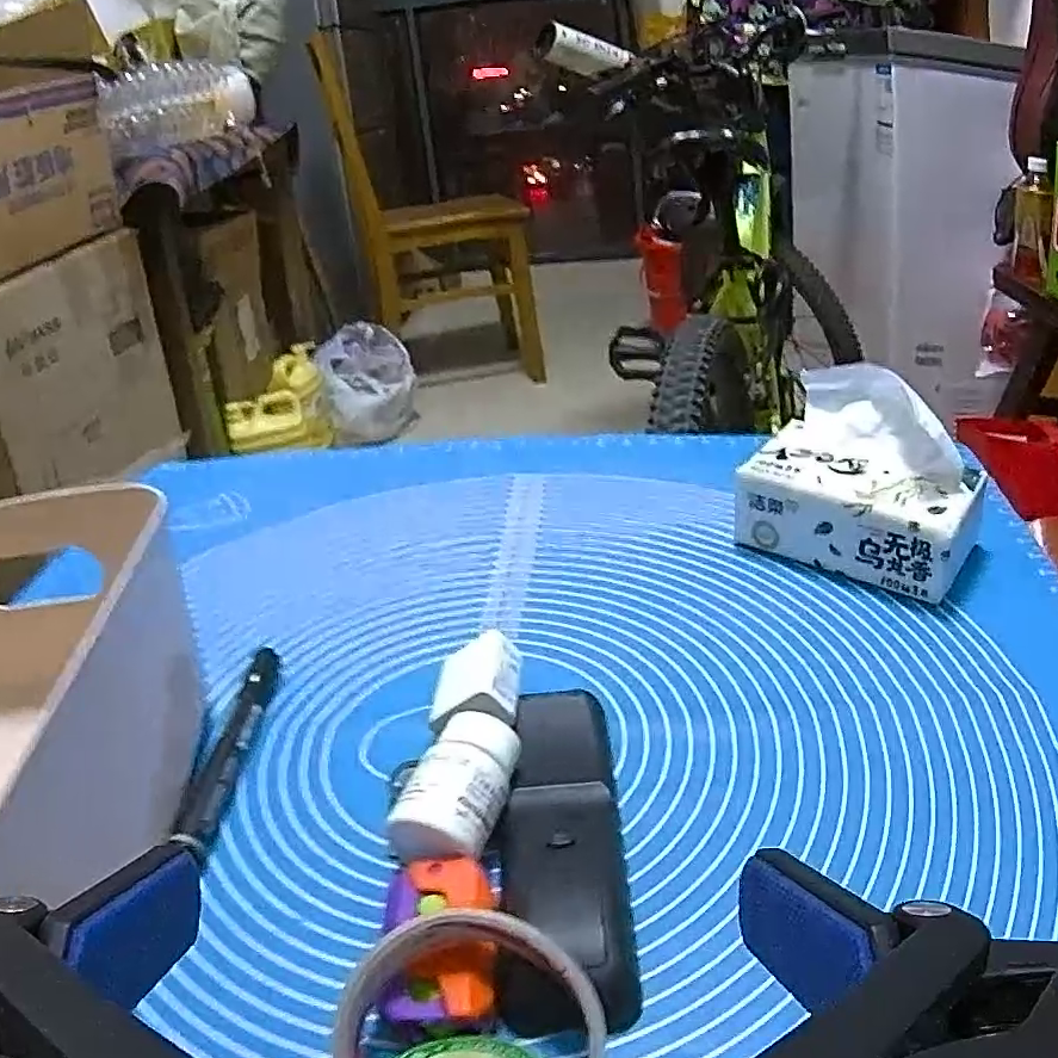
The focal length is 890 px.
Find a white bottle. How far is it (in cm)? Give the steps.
Pixel: (449, 803)
Edge pixels: (412, 772), (498, 813)
Apparent size = sqrt((498 - 412)^2 + (813 - 772)^2) = 95 px
Real size: about 3.7 cm
Depth = focal length * real size / apparent size = 890 * 3.7 / 95 = 34.7 cm
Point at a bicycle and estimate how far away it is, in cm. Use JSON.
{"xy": [721, 372], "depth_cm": 78.2}
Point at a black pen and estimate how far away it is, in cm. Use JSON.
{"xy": [210, 792], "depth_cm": 37.9}
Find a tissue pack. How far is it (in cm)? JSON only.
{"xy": [840, 507], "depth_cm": 45.6}
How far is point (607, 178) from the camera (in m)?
2.886
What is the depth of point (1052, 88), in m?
0.857
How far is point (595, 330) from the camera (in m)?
2.409
